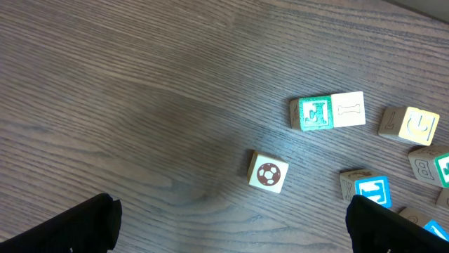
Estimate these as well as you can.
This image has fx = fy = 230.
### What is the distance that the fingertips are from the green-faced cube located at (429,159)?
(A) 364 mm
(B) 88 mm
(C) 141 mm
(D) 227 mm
(D) 227 mm

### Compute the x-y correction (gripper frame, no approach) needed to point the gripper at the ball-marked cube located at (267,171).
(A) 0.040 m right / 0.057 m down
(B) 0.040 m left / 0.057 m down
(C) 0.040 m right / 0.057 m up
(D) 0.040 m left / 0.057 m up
(A) 0.040 m right / 0.057 m down

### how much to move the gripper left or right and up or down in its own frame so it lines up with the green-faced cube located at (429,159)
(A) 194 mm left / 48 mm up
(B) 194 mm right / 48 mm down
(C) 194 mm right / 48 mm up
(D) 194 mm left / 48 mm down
(B) 194 mm right / 48 mm down

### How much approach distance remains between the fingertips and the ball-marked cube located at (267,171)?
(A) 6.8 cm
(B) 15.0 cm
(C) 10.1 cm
(C) 10.1 cm

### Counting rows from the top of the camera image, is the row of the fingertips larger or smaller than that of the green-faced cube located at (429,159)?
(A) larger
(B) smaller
(A) larger

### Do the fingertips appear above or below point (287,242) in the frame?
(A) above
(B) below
(A) above

